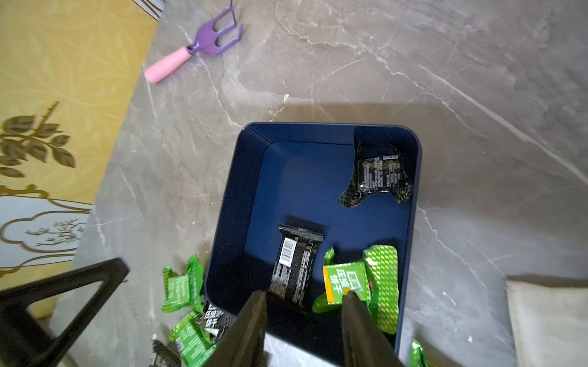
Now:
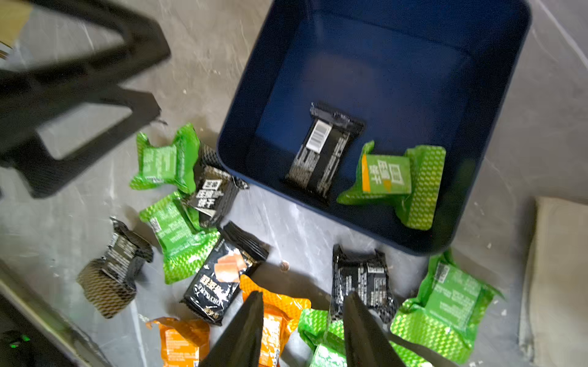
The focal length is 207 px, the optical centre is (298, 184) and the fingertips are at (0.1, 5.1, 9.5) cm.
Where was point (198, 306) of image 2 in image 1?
out of view
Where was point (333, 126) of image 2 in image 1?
[298, 240]
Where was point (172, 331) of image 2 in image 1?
out of view
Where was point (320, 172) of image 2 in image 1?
[293, 285]
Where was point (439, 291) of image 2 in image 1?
out of view
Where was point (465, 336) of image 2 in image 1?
out of view
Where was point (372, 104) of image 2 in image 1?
[329, 210]
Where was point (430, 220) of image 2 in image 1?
[396, 322]
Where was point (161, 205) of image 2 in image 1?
[182, 326]
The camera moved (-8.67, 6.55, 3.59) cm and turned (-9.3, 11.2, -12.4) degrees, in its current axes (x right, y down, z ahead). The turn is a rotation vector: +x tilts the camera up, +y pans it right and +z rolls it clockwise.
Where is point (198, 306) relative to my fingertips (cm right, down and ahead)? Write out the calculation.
In image 1: out of view, so can't triangulate
Depth ≈ 19.5 cm
Right of the camera ≈ -9.5 cm
Down from the camera ≈ 10.8 cm
From the fingertips = (right, down, depth) - fingertips = (-9.5, 10.8, 19.5) - (0.1, 5.1, 9.5) = (-9.6, 5.7, 10.0) cm
Is that point where the fingertips would close? no
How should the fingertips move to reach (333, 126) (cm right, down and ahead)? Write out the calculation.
In image 1: (298, 240)
Lens distortion: small
Corrected for the turn = (298, 240) rotated by (9.3, -11.2, 12.4) degrees = (249, 201)
Disparity in x = 249 - 333 = -84 px
Pixels from centre = 249 - 298 = -49 px
Depth = (focal length × move right - pixels from centre × move ahead) / disparity = (207 × (-8.67) - (-49) × 3.59) / (-84) = (-1794.69 - (-175.91)) / (-84) = -1618.78 / (-84) = 19.3 cm
Right of the camera ≈ 3.2 cm
Down from the camera ≈ -5.0 cm
From the fingertips = (right, down, depth) - fingertips = (3.2, -5.0, 19.3) - (0.1, 5.1, 9.5) = (3.1, -10.1, 9.8) cm
Is that point where the fingertips would close? no
